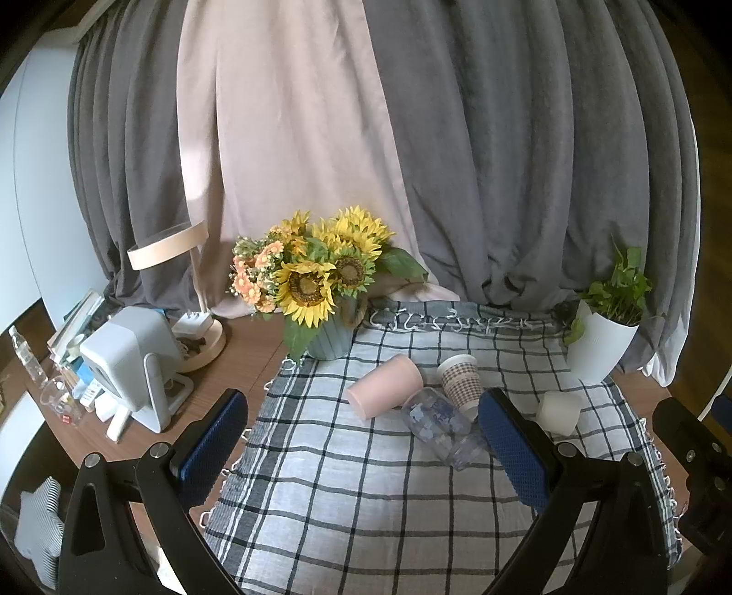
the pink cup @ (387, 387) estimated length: 4.4 inches.
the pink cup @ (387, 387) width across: 2.6 inches.
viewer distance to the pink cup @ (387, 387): 15.9 inches.
